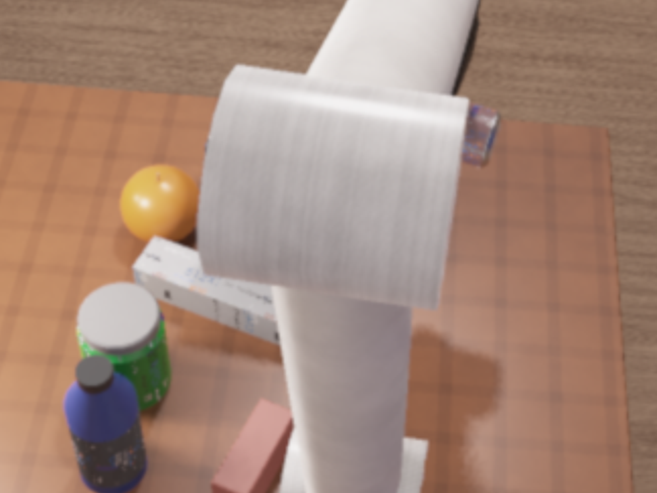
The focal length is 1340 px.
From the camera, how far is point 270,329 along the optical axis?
4.249ft

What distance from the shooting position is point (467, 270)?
1369mm

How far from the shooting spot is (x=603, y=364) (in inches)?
51.17

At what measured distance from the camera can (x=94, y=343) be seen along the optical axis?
46.54 inches

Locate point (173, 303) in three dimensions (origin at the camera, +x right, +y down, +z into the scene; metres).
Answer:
(-0.151, 0.055, 1.336)

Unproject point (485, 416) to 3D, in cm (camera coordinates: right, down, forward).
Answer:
(14.8, 16.0, 126.2)

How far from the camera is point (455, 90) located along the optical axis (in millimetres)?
1106

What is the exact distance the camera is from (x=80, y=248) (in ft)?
4.531

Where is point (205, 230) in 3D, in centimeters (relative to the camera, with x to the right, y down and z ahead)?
(-4.8, -0.7, 53.2)

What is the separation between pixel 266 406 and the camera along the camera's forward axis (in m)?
1.213

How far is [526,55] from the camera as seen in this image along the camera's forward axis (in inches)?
108.30

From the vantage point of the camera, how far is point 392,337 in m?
0.652
